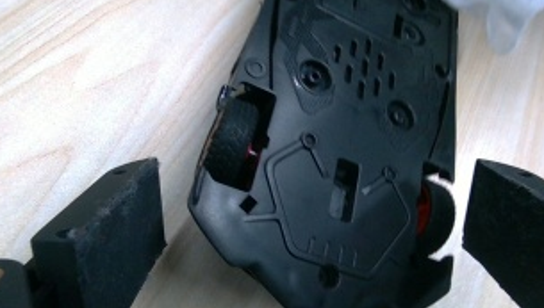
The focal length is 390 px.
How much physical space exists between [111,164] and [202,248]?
3.8cm

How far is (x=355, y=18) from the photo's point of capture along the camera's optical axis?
0.111 m

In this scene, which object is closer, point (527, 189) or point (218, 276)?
point (527, 189)

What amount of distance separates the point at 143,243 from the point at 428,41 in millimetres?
87

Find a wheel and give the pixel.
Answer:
(236, 139)

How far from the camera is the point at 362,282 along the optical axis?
75 millimetres

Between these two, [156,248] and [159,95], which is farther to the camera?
[159,95]

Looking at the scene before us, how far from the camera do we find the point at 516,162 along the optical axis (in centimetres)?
14.3

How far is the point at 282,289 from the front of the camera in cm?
7.1

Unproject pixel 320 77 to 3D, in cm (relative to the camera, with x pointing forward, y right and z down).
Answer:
(8.6, 1.1, -1.7)

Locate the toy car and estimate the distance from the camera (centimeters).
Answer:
(330,127), 8.2 centimeters

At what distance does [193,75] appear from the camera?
13.7 centimetres

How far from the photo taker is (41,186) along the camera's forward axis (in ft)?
0.362

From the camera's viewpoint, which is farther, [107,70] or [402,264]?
[107,70]

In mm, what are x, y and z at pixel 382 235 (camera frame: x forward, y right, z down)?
(78, 23, 17)

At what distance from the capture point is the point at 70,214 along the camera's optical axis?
65 millimetres

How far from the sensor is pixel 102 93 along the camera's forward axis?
0.128 m

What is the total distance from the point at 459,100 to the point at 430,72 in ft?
0.199

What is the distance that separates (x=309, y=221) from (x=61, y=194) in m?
0.076
